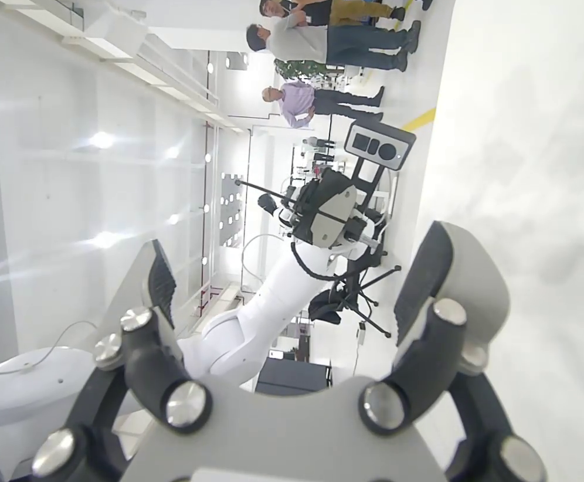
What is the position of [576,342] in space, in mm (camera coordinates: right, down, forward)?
(207, 73, 199)

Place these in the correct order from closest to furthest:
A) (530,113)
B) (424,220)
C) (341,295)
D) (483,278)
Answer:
1. (483,278)
2. (530,113)
3. (424,220)
4. (341,295)

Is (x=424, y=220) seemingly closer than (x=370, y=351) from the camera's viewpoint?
Yes

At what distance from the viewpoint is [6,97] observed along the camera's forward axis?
10.254 feet

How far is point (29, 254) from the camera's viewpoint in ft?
11.514

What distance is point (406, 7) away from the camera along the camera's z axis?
9.450 ft

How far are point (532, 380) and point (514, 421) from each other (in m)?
0.045

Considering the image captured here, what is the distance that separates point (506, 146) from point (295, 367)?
542.1 centimetres

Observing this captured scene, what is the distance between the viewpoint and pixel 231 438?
0.194ft

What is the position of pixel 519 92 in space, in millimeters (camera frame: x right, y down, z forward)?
(241, -159, 267)

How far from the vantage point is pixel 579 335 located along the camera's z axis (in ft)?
0.647

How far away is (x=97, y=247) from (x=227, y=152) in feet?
12.436

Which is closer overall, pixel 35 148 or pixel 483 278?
pixel 483 278

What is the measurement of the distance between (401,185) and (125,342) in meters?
2.884

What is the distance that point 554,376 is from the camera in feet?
0.703

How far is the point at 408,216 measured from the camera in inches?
95.09

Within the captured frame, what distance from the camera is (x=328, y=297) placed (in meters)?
2.699

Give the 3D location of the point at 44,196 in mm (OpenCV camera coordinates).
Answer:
(-3479, -639, 3602)

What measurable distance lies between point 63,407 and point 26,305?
15.083 feet

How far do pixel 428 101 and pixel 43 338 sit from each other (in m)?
5.617

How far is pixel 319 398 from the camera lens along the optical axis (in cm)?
6.4

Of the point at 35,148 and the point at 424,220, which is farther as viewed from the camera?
the point at 35,148

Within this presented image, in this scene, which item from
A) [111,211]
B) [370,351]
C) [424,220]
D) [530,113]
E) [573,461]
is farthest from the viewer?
[111,211]
